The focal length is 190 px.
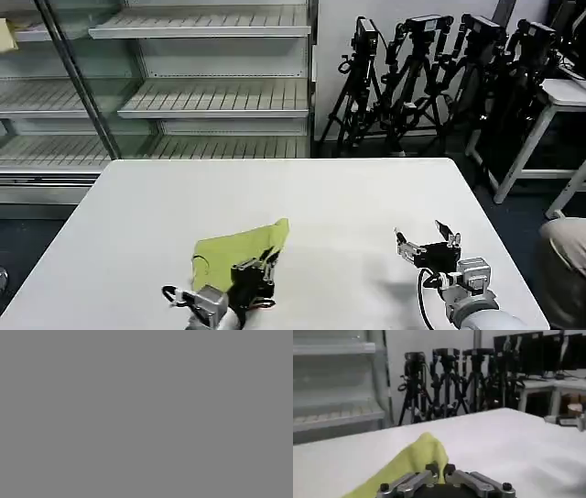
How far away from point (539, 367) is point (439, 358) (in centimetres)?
97.8

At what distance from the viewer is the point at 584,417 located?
0.338m

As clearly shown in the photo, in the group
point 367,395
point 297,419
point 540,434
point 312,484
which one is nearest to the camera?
point 312,484

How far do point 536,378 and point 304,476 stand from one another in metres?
2.082

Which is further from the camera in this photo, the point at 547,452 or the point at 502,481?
the point at 547,452

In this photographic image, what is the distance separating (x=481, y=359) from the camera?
1.459m

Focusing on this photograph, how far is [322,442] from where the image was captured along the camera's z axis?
1.753 ft

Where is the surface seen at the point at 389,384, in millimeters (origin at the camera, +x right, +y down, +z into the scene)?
(-253, -150, 923)

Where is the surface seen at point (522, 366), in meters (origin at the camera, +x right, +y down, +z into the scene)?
(0.784, -0.447, 1.812)

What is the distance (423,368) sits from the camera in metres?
1.116

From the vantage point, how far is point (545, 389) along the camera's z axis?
1.612m

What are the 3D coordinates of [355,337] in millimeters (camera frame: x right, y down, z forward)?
(-572, -525, 1245)

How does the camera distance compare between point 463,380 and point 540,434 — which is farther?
point 463,380

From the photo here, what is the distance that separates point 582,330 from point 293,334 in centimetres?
326.0

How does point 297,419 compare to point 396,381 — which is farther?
point 396,381

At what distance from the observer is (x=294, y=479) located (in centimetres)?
36.7

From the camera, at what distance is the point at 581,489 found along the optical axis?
34.2 centimetres

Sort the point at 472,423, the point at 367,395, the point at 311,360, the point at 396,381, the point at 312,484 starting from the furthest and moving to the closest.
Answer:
the point at 396,381 → the point at 367,395 → the point at 311,360 → the point at 472,423 → the point at 312,484

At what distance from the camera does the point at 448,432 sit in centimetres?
60.5

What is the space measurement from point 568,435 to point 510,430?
0.543ft

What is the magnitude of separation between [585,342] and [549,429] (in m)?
1.657

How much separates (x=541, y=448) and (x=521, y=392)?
1239 mm

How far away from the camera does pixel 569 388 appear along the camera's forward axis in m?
1.479
